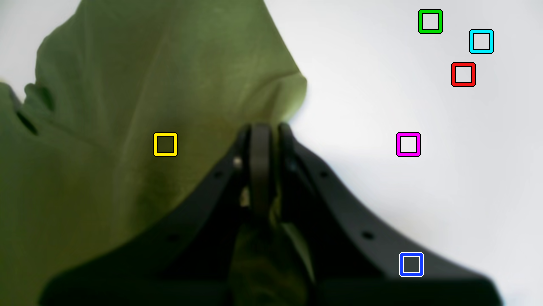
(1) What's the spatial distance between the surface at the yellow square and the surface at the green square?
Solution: 16.6 cm
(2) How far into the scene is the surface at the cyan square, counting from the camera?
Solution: 12.4 cm
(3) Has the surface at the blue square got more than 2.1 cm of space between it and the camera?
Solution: yes
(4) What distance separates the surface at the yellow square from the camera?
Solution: 13.2 cm
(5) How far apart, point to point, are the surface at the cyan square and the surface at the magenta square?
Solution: 7.0 cm
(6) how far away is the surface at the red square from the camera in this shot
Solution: 12.2 cm
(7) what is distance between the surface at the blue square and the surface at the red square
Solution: 12.1 cm
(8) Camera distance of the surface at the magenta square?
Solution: 12.0 cm
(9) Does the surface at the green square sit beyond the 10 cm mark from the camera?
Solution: yes
